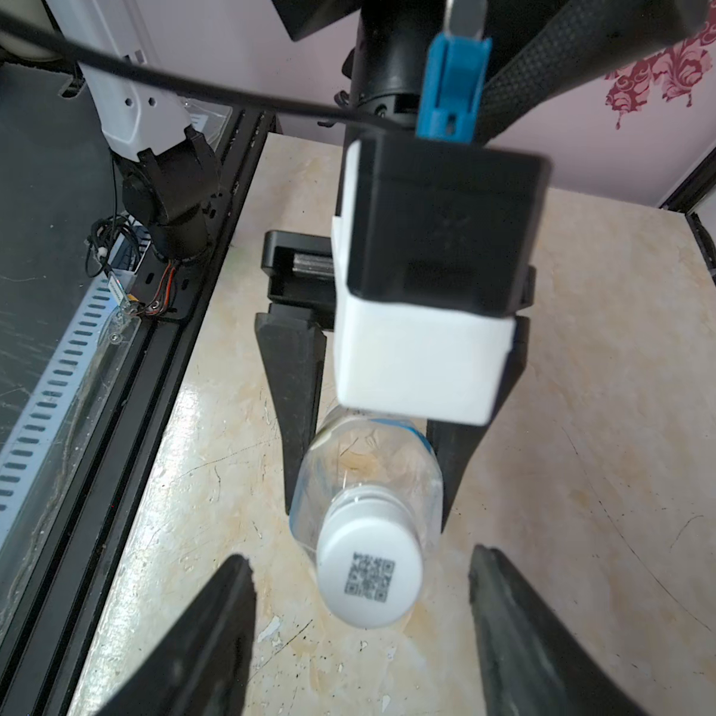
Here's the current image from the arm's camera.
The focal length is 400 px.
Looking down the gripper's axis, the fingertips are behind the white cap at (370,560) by 0.4 in.
